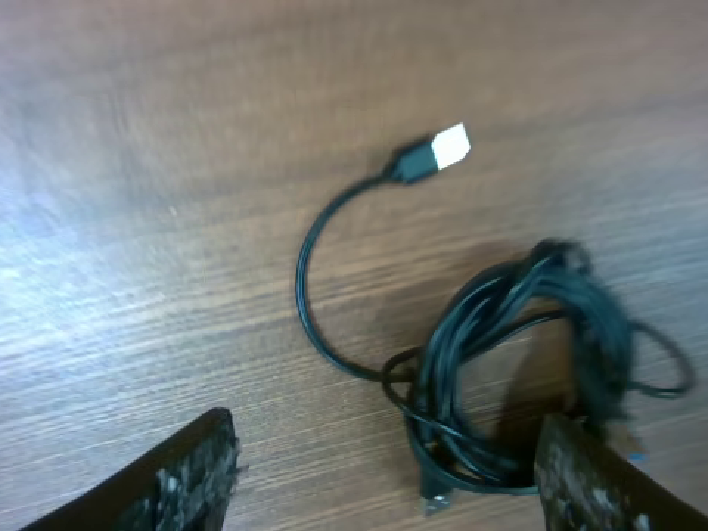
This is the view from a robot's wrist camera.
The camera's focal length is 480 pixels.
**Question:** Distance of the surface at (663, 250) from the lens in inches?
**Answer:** 7.8

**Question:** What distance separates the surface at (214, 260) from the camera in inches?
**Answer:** 7.5

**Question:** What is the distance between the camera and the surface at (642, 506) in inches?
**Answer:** 2.3

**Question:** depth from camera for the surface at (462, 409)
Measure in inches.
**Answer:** 7.6

